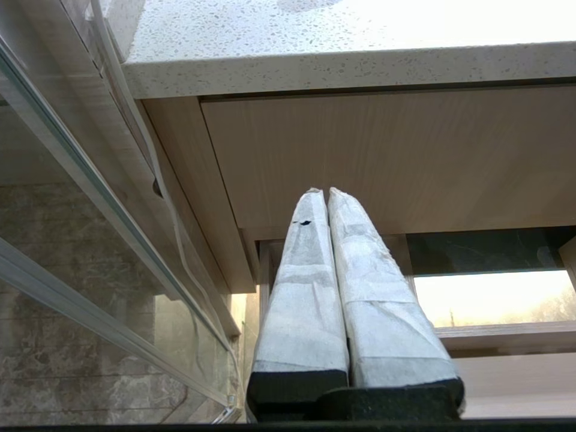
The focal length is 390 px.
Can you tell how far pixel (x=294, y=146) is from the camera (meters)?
0.459
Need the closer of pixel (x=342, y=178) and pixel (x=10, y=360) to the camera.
pixel (x=342, y=178)
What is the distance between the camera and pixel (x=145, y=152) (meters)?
0.395
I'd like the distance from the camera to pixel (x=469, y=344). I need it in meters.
0.691
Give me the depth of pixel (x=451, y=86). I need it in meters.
0.393
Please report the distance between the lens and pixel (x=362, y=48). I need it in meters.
0.330
